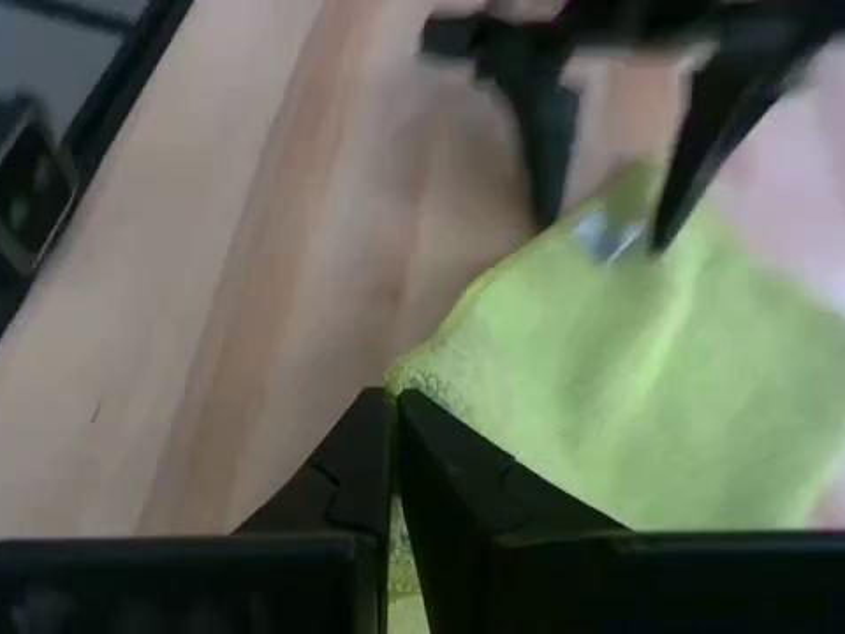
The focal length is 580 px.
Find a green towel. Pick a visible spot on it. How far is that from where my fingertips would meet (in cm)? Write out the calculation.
Where the fingertips would meet: pixel (405, 410), depth ~ 10.9 cm
Green towel: pixel (664, 377), depth ~ 22.9 cm
Ahead = object depth - fingertip depth = 22.9 - 10.9 = 12.0 cm
Right of the fingertips ~ 11.6 cm
Down from the fingertips ~ 0.8 cm
Distance = sqrt(ahead**2 + right**2 + down**2) = sqrt(12.0**2 + 11.6**2 + 0.8**2) = 16.7 cm
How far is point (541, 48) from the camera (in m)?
0.238
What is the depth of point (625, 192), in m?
0.270
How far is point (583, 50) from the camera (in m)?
0.239
